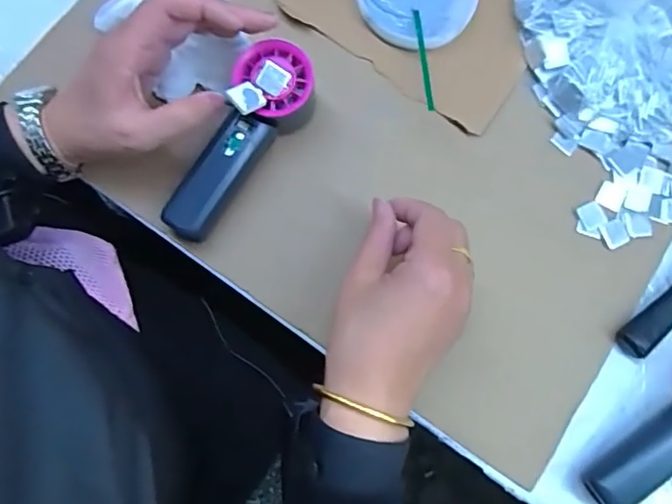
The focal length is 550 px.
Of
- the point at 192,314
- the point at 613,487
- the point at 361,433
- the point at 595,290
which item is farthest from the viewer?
the point at 192,314

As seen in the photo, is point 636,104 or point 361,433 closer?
point 361,433

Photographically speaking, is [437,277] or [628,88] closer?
[437,277]

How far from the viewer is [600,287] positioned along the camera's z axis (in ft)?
1.39

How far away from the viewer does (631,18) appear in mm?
421

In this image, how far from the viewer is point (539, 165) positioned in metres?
0.44

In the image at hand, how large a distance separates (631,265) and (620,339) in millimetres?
60

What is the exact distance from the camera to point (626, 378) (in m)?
0.42

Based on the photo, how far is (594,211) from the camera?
433 millimetres

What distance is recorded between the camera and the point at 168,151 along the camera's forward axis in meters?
0.42

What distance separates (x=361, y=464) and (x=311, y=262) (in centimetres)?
19.0

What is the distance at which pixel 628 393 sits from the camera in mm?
415

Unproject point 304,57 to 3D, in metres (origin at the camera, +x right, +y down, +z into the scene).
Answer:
(-0.022, -0.141, 0.394)

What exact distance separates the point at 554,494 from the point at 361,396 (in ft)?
0.65

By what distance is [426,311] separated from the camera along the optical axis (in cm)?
30.5

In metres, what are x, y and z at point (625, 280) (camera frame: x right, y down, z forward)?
(0.230, 0.022, 0.423)

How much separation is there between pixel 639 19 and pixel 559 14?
0.213 feet

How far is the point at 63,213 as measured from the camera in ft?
1.80

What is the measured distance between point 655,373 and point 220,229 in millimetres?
364

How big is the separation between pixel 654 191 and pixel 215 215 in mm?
354

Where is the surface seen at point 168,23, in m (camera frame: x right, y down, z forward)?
(-0.106, -0.146, 0.351)

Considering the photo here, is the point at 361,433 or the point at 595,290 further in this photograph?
the point at 595,290

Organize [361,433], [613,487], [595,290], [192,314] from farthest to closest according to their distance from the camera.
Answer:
[192,314]
[595,290]
[613,487]
[361,433]
